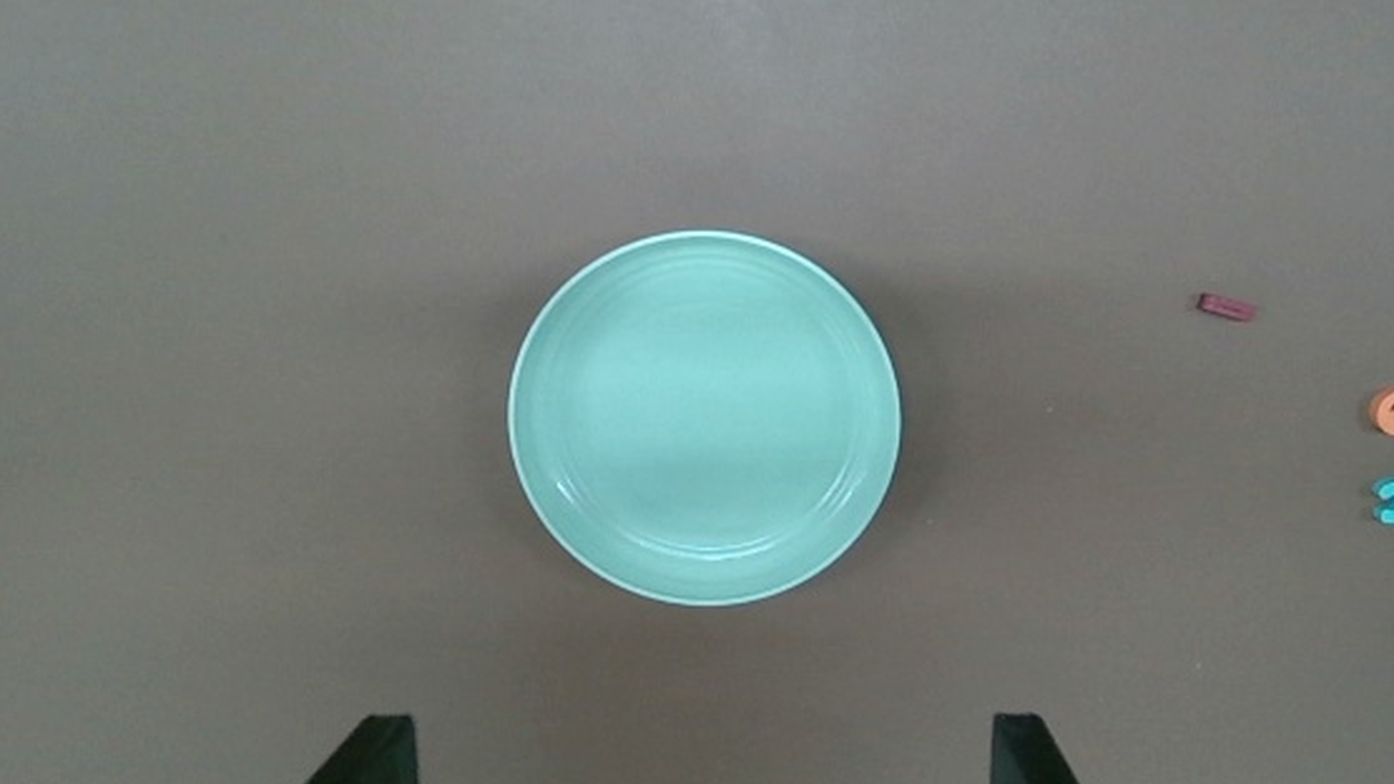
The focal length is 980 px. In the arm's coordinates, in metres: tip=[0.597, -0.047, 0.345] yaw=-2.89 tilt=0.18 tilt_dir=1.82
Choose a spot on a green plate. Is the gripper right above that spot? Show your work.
Green plate: at (707, 400)
Where the gripper would land: (747, 312)
Offset right in the image ≈ -0.022 m
Offset up in the image ≈ -0.046 m
Image right, in the arm's axes = (cos(yaw), sin(yaw)) = (cos(-2.89), sin(-2.89)) = (-0.969, -0.249)
Image up, in the arm's axes = (-sin(yaw), cos(yaw)) = (0.249, -0.969)
Move = offset right × image right + offset up × image up = -0.022 × (-0.969, -0.249) + (-0.046) × (0.249, -0.969) = (0.010, 0.050) m
Goal = tip + move = (0.597, -0.047) + (0.010, 0.050) = (0.607, 0.003) m
Distance to move = √(0.010² + 0.050²) = 0.051 m
Lined up (within 0.02 m)? 0.051 ≥ 0.02, so no
